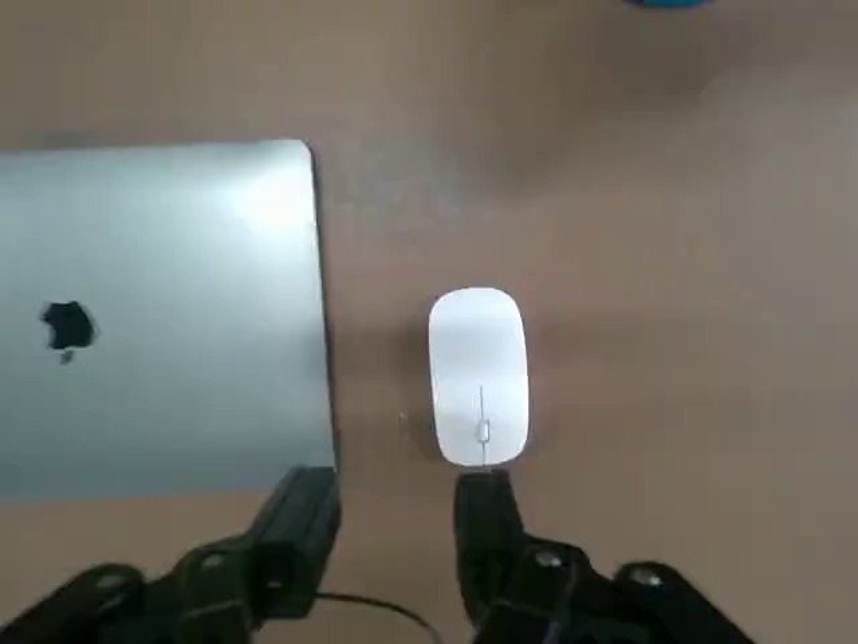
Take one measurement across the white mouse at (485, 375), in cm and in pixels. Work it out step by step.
True size ≈ 5.9 cm
Edges: (432, 379), (527, 373)
Size in pixels = √((527 − 432)² + (379 − 373)²) = 95 px
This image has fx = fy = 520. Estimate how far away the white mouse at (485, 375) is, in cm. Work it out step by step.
Distance from the camera = focal length × true size ÷ size in pixels = 520 × 5.9 ÷ 95 = 32.3 cm
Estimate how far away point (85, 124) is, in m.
0.304
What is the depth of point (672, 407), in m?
0.337
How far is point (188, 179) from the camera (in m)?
0.303
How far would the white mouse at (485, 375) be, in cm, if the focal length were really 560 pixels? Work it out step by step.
Distance from the camera = focal length × true size ÷ size in pixels = 560 × 5.9 ÷ 95 = 34.8 cm
